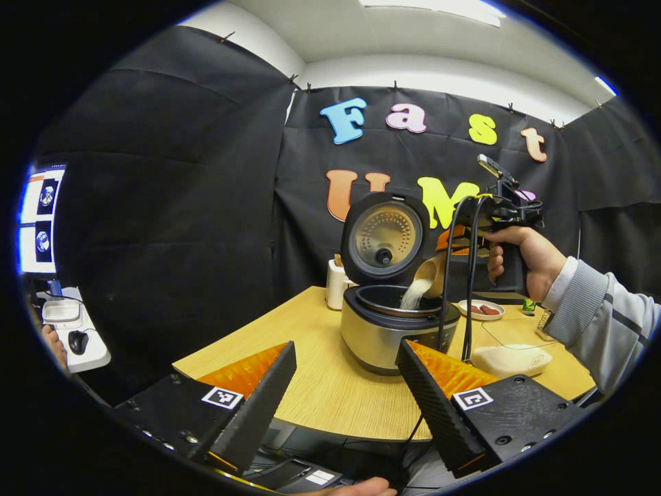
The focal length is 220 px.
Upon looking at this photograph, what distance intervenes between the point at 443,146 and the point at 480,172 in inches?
10.61

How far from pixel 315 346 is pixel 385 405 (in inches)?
9.26

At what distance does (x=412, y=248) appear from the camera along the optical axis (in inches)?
20.92

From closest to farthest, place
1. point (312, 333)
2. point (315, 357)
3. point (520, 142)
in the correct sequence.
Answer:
point (315, 357) → point (312, 333) → point (520, 142)

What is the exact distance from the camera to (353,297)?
1.468 ft

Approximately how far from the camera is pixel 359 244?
507 millimetres

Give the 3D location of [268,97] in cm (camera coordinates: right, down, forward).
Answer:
(-38.6, -95.5, 92.0)

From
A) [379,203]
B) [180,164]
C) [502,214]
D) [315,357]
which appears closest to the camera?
[502,214]

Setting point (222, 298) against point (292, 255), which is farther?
point (292, 255)

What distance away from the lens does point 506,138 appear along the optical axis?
2.737 feet

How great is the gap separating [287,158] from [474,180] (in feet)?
3.38

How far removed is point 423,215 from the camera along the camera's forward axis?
0.50m

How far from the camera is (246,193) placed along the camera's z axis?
3.126ft

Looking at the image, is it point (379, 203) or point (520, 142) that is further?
point (520, 142)

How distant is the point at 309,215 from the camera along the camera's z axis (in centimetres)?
107.8

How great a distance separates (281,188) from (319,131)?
1.445 feet

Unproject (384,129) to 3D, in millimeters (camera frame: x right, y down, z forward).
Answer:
(279, -754, 1027)

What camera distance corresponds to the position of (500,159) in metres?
0.87

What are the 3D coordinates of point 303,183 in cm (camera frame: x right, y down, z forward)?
(-14.7, -37.7, 108.9)

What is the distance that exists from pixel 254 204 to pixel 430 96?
1.26 metres

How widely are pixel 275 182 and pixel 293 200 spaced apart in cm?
15.8

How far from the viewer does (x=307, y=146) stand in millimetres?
1097

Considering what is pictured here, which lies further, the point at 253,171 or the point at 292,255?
the point at 292,255
